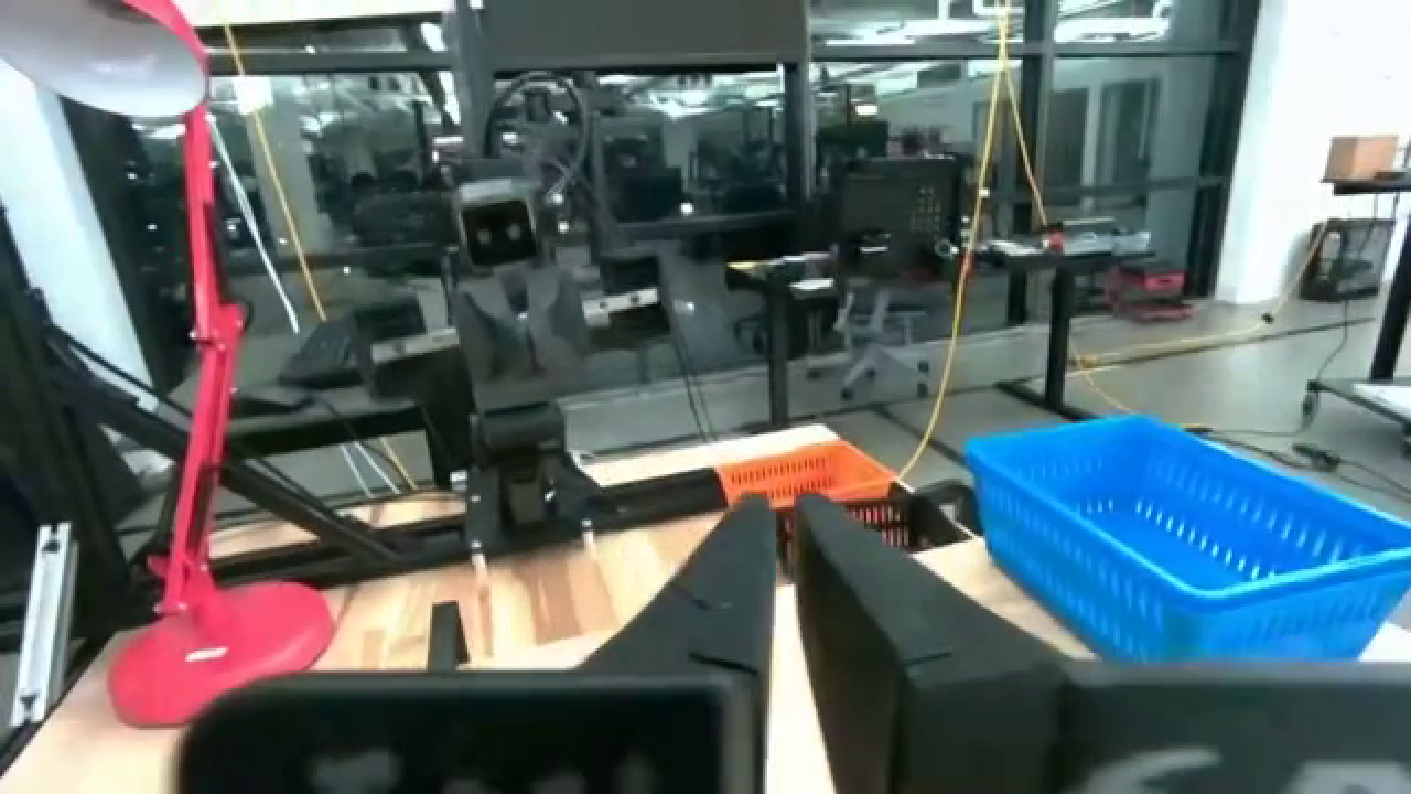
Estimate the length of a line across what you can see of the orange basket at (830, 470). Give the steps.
Real size: about 17.3 cm
Edges: (723, 483), (883, 467)
Size in pixels = sqrt((883 - 723)^2 + (483 - 467)^2) = 161 px
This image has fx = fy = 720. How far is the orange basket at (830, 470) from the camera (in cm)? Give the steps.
Depth = focal length * real size / size in pixels = 720 * 17.3 / 161 = 77.4 cm
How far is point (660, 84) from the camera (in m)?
3.626
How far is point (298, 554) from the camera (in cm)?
70.1
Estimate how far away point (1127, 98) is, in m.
4.619
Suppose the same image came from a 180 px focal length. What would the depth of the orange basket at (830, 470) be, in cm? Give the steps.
Depth = focal length * real size / size in pixels = 180 * 17.3 / 161 = 19.3 cm
